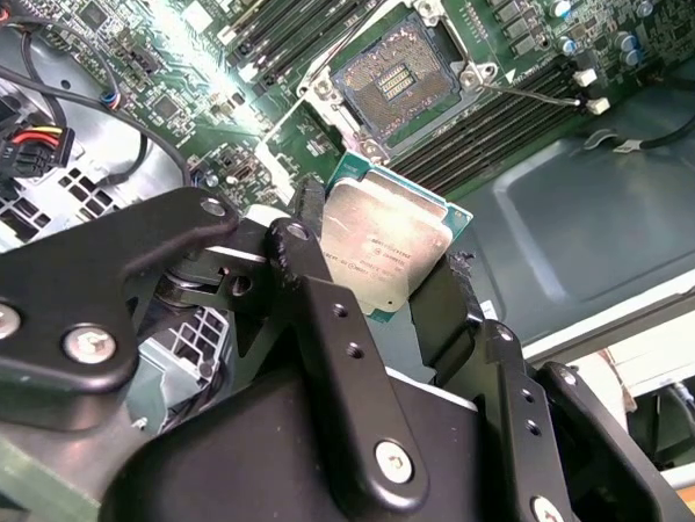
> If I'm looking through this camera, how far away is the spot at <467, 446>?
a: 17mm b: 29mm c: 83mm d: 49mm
c
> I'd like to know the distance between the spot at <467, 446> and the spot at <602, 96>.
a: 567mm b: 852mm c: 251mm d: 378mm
c
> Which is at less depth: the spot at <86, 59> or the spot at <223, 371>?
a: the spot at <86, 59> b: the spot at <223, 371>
a
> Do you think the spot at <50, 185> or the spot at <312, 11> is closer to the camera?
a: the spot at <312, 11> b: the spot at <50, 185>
a
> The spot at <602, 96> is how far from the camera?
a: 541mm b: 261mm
b
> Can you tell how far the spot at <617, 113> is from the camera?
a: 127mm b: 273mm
b
